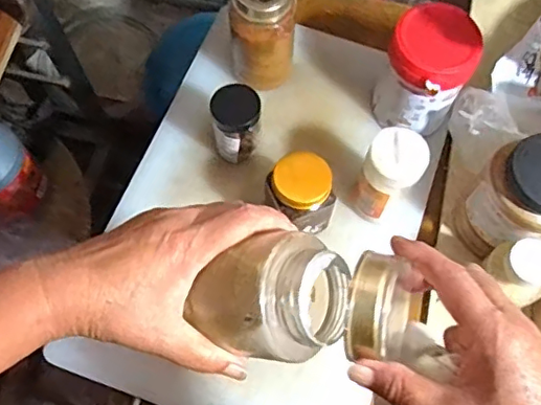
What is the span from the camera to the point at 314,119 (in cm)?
77.3

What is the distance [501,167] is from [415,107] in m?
0.140

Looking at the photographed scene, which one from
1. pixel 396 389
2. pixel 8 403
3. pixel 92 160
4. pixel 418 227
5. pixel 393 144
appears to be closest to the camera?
pixel 396 389

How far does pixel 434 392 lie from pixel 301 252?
0.108m

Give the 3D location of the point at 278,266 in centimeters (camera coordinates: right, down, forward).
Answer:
(0.5, 3.8, 35.1)

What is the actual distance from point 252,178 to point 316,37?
0.225 metres

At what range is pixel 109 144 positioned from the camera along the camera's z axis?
1.254 metres

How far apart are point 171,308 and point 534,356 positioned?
0.208 m

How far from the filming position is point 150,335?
0.358m

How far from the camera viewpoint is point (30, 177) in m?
1.065

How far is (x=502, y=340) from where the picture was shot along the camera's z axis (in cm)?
30.5

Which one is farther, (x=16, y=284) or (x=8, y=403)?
(x=8, y=403)

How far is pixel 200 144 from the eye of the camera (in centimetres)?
75.9

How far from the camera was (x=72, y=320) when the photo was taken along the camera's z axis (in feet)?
1.143

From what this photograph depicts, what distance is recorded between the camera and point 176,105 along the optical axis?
778 millimetres

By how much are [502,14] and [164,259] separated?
70.2 centimetres

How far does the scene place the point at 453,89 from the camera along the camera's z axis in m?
0.691

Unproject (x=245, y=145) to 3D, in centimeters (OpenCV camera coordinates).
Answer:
(-3.0, -6.8, 71.8)

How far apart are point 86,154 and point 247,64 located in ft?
2.047

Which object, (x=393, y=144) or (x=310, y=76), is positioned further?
(x=310, y=76)

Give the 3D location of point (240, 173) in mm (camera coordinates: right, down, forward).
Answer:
(-38, -37, 743)

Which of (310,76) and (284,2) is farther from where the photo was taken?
(310,76)

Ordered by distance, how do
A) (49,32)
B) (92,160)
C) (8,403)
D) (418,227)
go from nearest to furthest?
(418,227) → (49,32) → (8,403) → (92,160)
